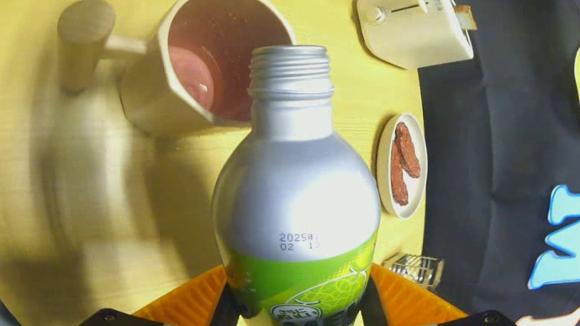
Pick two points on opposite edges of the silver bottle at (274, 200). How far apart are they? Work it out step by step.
Actual span ≈ 6.0 cm
Opposite edges: (214, 188), (379, 223)
Span in the image = sqrt((379 - 214)^2 + (223 - 188)^2) = 169 px
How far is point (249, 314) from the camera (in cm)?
10.6
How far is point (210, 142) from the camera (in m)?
0.26
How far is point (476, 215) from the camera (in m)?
0.60
